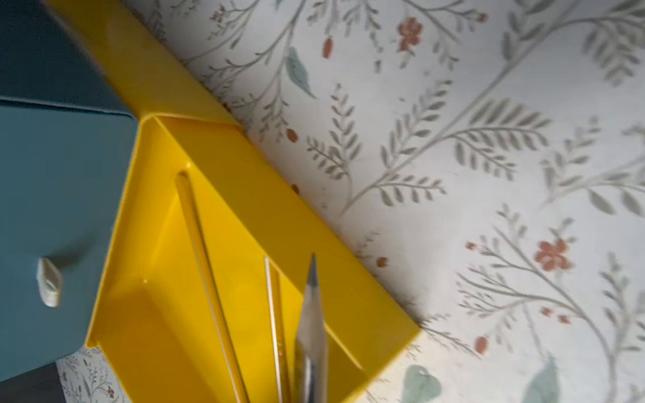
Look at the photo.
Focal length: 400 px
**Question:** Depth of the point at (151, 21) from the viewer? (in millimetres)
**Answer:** 326

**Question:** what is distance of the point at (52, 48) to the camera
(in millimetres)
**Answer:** 214

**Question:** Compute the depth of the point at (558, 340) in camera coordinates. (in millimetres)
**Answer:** 167

